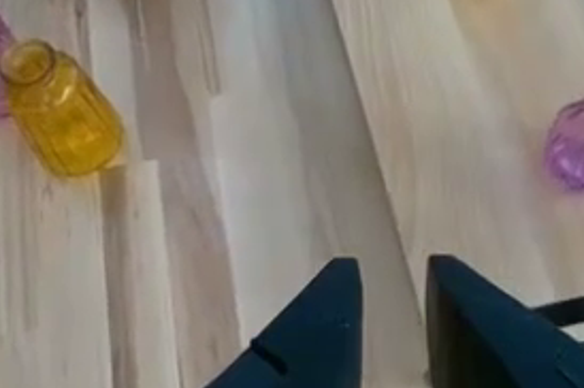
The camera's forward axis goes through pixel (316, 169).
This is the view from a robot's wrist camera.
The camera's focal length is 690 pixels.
Hey, could you tell me where the small amber vase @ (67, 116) sits relative to the gripper camera? Give me x, y, z in mm, with the axes defined as x right, y down, z forward.
(-176, -33, 461)

